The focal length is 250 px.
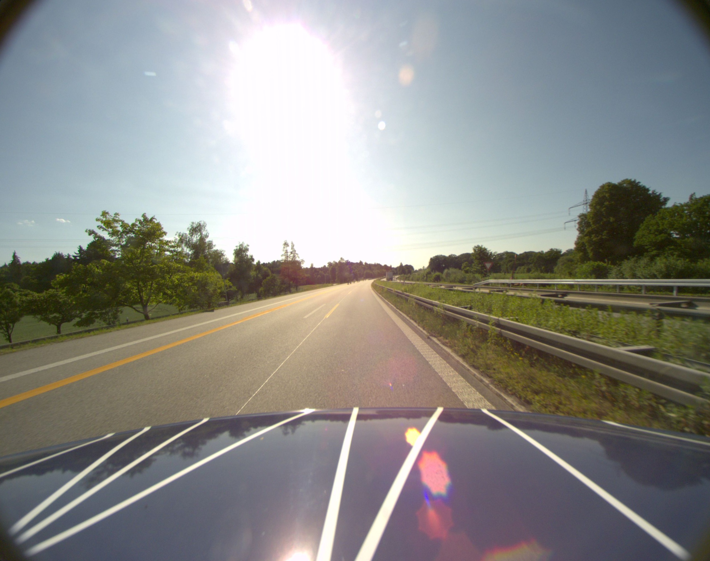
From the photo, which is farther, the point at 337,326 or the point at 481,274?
the point at 481,274

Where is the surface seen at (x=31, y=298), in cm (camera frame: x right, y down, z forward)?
(-2975, 142, 2281)

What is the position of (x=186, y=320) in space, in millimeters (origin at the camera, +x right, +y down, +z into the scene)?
(-7801, 1703, 11427)

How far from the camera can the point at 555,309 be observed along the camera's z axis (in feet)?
15.0

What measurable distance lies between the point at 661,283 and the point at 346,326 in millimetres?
16309

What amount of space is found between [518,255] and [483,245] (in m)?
14.6

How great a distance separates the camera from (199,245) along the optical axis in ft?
150

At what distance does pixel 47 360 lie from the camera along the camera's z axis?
5.78m

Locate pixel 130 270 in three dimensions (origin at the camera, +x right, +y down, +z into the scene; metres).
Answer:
(-12.34, -0.68, 13.60)

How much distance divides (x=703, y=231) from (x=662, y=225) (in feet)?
18.5

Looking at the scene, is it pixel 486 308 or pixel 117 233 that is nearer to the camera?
pixel 486 308

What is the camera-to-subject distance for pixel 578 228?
233 ft

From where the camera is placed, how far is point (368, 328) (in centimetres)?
857

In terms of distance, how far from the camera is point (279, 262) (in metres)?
46.0

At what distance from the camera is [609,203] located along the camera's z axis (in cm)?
6323

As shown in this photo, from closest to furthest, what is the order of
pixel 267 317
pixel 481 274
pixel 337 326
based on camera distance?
pixel 337 326 < pixel 267 317 < pixel 481 274

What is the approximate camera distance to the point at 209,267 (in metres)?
21.5

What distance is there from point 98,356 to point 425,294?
10.3m

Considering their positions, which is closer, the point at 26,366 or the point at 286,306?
the point at 26,366

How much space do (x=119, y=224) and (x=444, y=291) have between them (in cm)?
1866

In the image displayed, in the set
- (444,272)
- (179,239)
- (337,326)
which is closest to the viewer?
(337,326)

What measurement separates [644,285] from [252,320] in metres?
20.2

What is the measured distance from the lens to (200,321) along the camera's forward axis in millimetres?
11045
